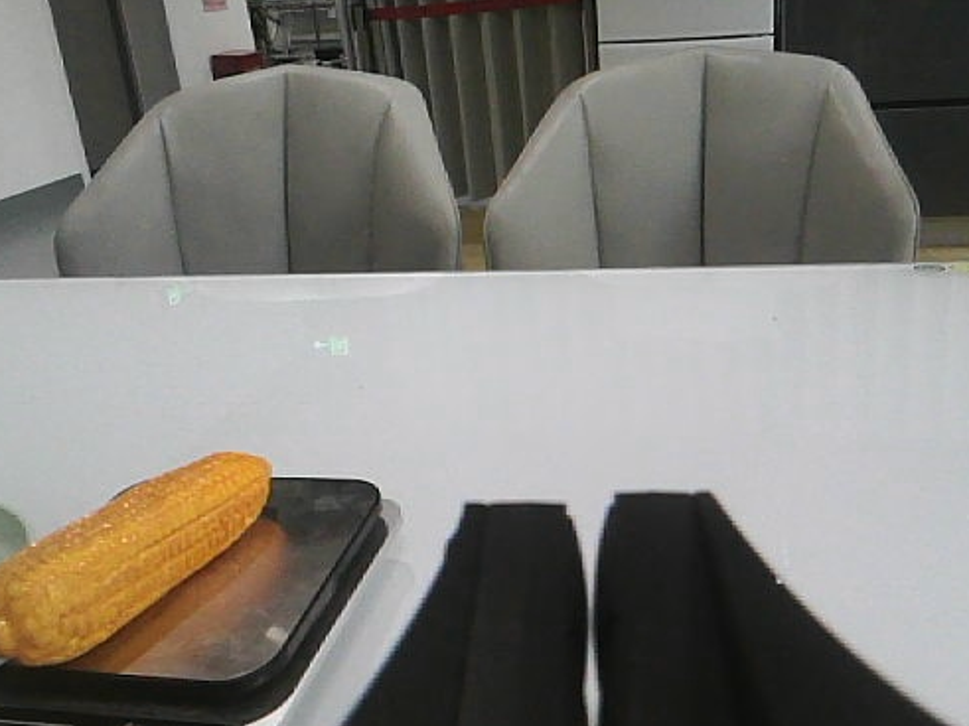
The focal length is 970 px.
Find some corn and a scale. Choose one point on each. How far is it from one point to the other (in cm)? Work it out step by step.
Corn: at (70, 590), depth ≈ 35.6 cm
Scale: at (152, 715), depth ≈ 35.6 cm
Difference in the image plane ≈ 5.4 cm
Depth difference = 35.6 − 35.6 = 0.0 cm
Distance = √(difference in the image plane² + depth difference²) = √(5.4² + 0.0²) = 5.4 cm
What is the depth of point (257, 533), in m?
0.438
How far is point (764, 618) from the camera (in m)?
0.090
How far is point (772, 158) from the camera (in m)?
1.127
